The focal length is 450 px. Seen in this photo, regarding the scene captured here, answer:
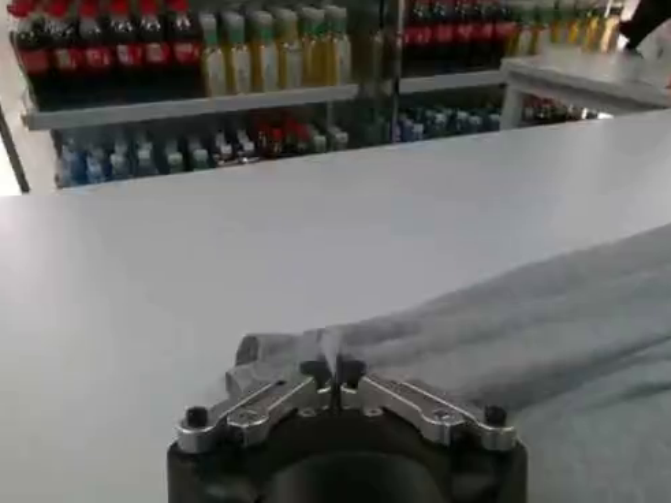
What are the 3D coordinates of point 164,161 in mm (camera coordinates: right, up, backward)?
(-504, 263, -1297)

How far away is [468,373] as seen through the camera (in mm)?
248

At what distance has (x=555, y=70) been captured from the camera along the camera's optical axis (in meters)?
1.130

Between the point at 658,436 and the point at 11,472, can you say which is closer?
the point at 11,472

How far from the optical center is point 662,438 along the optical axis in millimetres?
220

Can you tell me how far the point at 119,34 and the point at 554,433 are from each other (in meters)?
1.218

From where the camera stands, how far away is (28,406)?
8.97 inches

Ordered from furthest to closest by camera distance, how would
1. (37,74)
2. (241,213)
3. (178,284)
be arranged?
(37,74), (241,213), (178,284)

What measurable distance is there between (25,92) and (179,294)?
1094 mm

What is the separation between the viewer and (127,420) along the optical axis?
222 millimetres

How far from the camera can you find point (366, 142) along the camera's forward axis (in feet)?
4.451

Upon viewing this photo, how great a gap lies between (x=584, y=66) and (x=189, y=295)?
1.230 meters

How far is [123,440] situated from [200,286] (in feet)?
0.436

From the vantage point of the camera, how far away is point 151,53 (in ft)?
3.602

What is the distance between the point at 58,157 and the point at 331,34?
89.0 cm

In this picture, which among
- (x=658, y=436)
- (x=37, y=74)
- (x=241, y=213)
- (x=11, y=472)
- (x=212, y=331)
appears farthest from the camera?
(x=37, y=74)

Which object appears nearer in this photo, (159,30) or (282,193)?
(282,193)

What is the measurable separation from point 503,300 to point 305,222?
0.187m

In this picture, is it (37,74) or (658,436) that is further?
(37,74)

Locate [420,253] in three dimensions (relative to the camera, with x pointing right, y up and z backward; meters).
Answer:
(0.068, -0.002, -0.374)

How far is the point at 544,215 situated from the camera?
1.433ft

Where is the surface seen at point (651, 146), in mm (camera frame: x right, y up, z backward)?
(409, 136, -614)

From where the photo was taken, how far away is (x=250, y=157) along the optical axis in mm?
1303
